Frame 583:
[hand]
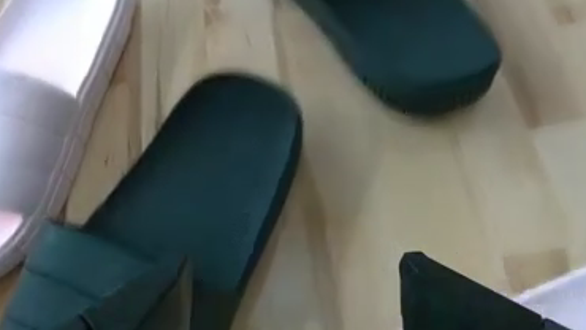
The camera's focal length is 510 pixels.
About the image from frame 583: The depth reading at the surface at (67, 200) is 0.292 m.
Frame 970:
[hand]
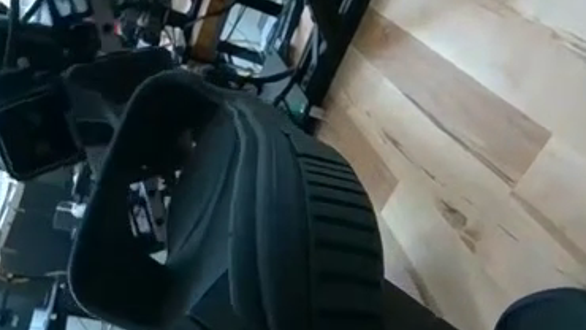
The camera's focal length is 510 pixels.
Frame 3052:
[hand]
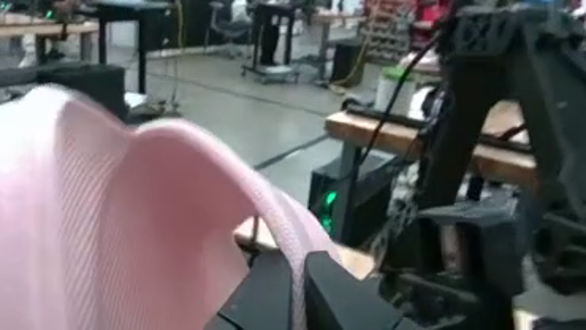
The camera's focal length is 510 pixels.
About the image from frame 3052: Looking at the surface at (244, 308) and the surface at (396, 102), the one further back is the surface at (396, 102).
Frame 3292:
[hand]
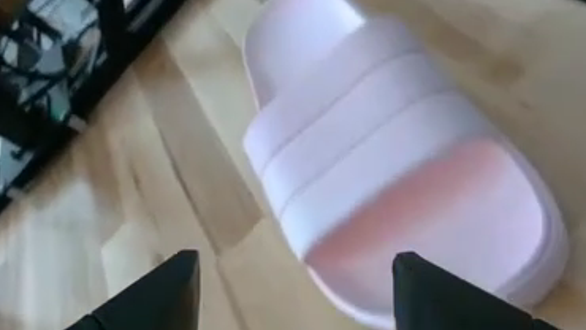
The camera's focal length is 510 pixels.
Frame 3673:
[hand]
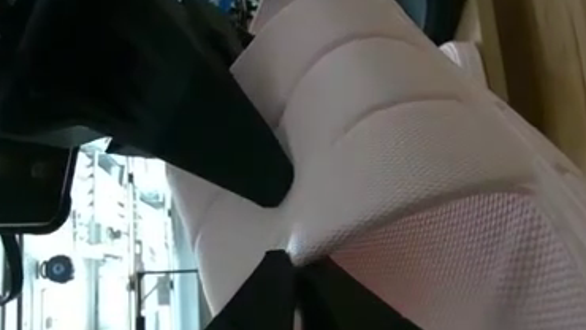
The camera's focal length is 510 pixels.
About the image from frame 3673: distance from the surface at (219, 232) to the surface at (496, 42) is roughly 0.310 m
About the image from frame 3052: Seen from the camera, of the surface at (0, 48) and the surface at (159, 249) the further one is the surface at (0, 48).
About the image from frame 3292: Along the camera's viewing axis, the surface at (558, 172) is 0.215 m out.
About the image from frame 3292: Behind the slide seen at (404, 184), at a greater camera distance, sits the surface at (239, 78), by 0.188 m.
